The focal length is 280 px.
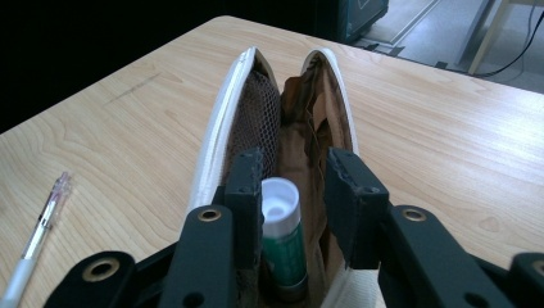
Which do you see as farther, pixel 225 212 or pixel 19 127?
pixel 19 127

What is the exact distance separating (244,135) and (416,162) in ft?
0.548

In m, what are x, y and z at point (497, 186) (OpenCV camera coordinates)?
(0.186, 0.027, 0.228)

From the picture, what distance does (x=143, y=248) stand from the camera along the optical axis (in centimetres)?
23.1

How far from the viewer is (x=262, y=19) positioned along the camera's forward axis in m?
1.325

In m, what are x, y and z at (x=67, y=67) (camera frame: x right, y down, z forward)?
(-0.577, -0.245, 0.783)

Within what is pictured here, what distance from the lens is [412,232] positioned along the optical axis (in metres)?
0.064

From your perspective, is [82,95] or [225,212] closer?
[225,212]

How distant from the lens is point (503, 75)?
49.95 inches

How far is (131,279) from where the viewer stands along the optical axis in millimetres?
56

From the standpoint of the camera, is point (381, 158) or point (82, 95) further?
point (82, 95)

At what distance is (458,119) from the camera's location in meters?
0.283

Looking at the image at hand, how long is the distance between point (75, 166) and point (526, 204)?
1.402 ft

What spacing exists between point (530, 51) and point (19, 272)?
6.362 ft

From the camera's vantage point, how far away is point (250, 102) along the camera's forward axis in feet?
0.697

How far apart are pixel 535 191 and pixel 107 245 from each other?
35.5cm

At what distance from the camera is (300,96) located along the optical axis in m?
0.268
